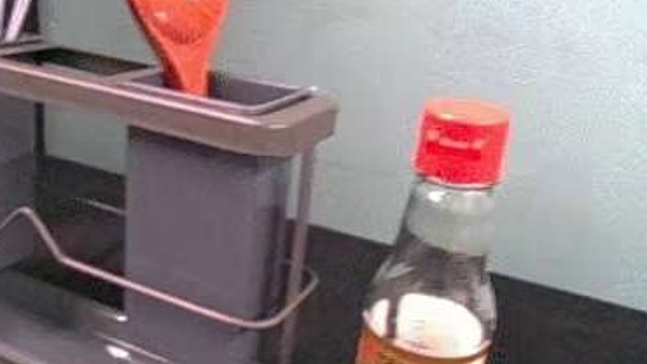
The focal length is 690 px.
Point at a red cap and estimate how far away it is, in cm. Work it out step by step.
Location: (464, 133)
Edges: (420, 135), (503, 148)
Apparent span = sqrt((503 - 420)^2 + (148 - 135)^2) = 84 px
Actual span: about 2.7 cm
Depth = focal length * actual span / apparent span = 690 * 2.7 / 84 = 22.2 cm
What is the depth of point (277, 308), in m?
0.308
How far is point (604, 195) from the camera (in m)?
0.733
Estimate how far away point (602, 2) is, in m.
0.684
